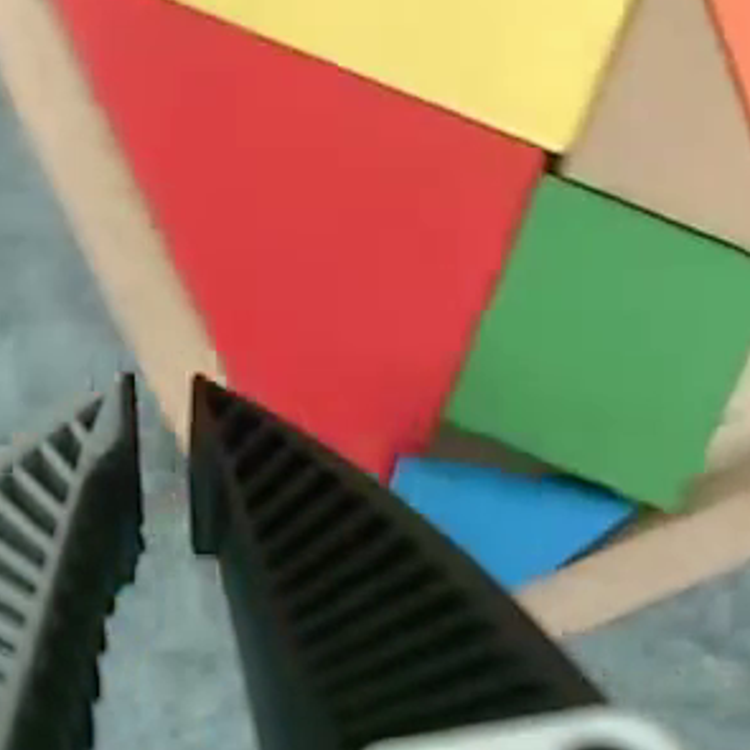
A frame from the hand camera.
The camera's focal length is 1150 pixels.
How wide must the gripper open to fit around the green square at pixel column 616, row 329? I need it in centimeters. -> 3.4
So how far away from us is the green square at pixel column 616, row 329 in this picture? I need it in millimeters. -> 146
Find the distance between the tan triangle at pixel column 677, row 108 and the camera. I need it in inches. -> 5.6
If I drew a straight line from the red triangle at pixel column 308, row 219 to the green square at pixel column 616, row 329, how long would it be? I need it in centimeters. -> 4.2
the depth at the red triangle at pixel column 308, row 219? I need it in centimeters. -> 14.3
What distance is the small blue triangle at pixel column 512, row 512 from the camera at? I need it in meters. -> 0.153
